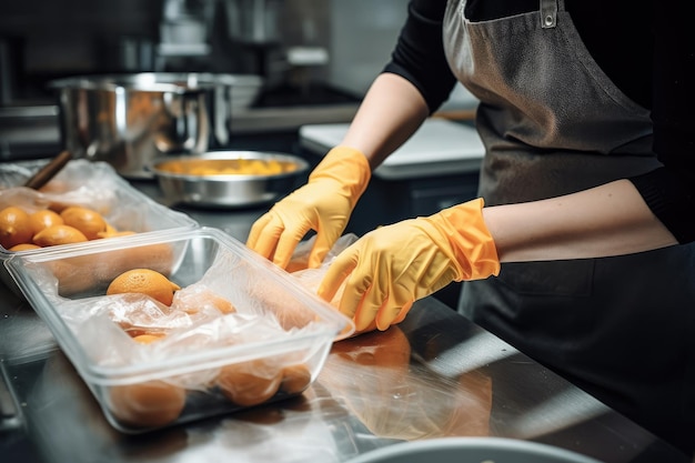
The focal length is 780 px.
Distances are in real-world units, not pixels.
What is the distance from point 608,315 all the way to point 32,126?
2.02 metres

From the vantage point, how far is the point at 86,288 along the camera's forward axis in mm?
1124

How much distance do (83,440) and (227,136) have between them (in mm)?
1369

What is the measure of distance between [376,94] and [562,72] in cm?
42

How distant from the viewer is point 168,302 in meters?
1.06

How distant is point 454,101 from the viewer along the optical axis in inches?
126

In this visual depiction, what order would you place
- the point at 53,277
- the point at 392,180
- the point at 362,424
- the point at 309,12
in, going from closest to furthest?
1. the point at 362,424
2. the point at 53,277
3. the point at 392,180
4. the point at 309,12

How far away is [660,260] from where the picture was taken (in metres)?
1.40

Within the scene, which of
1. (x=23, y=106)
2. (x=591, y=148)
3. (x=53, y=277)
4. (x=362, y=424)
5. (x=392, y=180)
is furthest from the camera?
(x=23, y=106)

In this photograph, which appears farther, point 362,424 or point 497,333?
point 497,333

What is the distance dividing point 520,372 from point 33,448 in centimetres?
59

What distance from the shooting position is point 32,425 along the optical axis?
0.87 meters

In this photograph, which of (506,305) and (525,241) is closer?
(525,241)

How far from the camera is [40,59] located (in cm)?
303

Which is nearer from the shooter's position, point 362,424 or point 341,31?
point 362,424

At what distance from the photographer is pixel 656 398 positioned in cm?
143

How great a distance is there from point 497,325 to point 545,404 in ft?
2.09

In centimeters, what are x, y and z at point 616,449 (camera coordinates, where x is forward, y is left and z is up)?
(84, -29, -23)

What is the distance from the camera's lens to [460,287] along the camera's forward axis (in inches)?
88.4

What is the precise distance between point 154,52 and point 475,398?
102 inches

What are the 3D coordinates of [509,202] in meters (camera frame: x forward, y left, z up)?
(1.54, -0.32, 0.06)

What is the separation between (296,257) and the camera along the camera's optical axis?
4.09ft

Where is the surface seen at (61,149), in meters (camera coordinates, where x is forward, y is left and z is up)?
(2.13, 0.78, 0.22)
